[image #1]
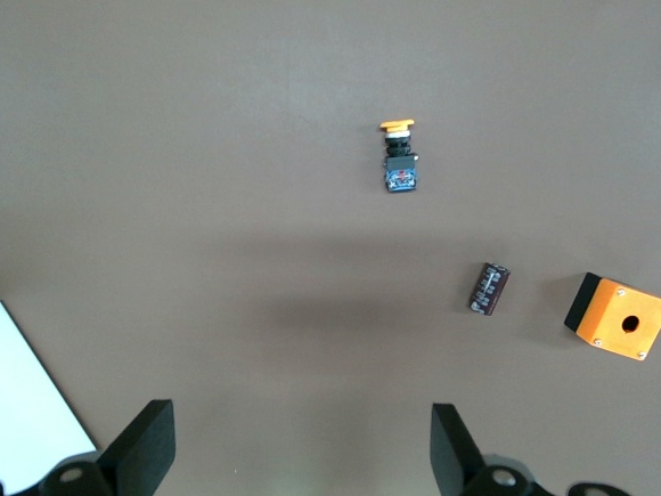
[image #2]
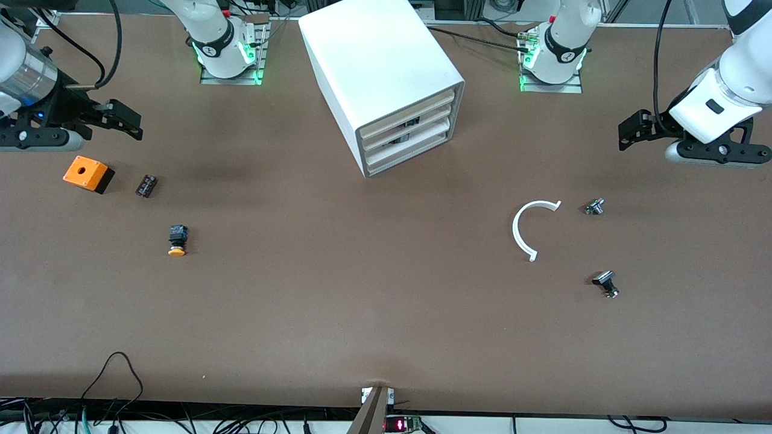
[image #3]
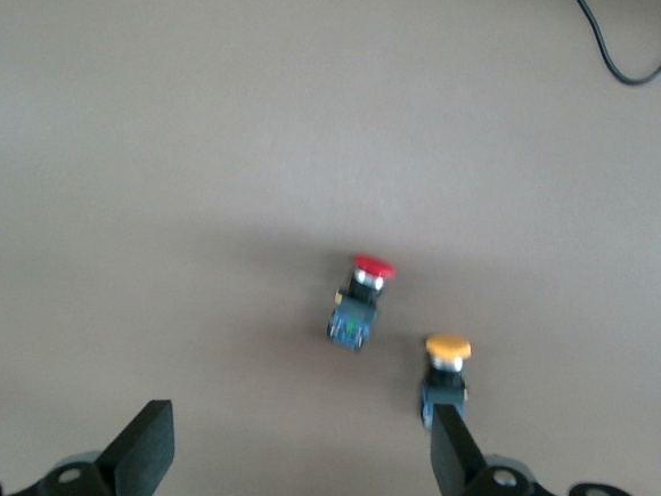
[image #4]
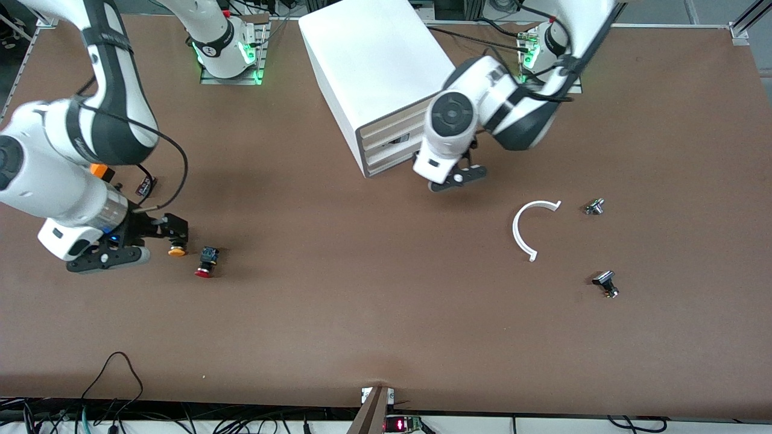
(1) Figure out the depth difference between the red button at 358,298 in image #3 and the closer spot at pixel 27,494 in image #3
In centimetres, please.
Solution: 27.7 centimetres more distance.
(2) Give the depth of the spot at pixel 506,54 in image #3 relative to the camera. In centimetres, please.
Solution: The camera is 38.0 centimetres from the spot at pixel 506,54 in image #3.
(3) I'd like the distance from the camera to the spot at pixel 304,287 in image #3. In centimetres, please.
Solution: Maybe 40.9 centimetres.
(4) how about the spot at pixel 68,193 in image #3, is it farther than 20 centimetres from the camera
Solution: Yes.
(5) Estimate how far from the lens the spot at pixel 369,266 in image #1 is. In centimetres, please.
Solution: Looks like 56.0 centimetres.
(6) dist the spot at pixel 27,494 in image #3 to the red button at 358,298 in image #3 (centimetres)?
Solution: Roughly 29.4 centimetres in a straight line.
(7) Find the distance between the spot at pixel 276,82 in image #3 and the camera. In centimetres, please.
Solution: The camera is 39.2 centimetres from the spot at pixel 276,82 in image #3.
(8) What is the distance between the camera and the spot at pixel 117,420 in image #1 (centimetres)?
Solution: I'd say 61.2 centimetres.
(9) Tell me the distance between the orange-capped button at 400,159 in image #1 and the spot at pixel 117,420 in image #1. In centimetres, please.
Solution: Approximately 52.1 centimetres.
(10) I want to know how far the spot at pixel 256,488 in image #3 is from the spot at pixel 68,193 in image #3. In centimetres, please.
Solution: Roughly 33.6 centimetres.
